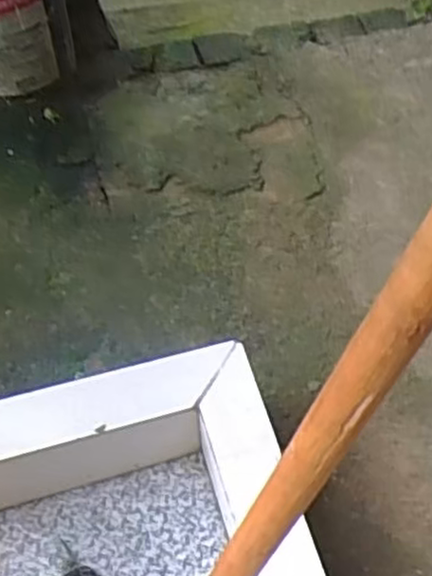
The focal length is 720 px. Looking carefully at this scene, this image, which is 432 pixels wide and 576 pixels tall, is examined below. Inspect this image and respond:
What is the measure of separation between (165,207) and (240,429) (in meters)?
0.638

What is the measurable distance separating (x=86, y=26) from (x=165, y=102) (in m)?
0.271

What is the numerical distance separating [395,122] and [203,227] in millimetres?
553

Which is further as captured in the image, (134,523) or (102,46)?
(102,46)

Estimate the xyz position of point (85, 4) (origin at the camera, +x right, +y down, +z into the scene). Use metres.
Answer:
(-0.300, -0.659, 1.747)

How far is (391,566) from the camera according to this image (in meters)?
1.031

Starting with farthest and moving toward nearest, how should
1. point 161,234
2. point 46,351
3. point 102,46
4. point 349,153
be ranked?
point 102,46 > point 349,153 > point 161,234 > point 46,351

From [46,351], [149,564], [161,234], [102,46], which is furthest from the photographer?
[102,46]

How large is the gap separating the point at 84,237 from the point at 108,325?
0.222 m

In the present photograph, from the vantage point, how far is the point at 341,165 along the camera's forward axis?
1.570 m

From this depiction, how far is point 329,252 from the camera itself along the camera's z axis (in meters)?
1.393

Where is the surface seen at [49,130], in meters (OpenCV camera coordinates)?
(-0.353, -0.335, 1.590)

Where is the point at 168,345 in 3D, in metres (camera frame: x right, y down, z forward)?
(-0.083, 0.102, 1.273)

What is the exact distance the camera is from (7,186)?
151.4 centimetres

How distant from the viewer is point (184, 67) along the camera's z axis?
68.78 inches

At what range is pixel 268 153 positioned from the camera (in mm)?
1573

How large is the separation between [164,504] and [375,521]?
0.321m

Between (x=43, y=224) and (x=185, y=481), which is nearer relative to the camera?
(x=185, y=481)

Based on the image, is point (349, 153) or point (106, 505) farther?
point (349, 153)

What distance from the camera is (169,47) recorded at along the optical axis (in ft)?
5.861

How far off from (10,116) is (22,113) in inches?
0.98

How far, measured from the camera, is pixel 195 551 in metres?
1.034

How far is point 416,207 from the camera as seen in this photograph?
142.3cm
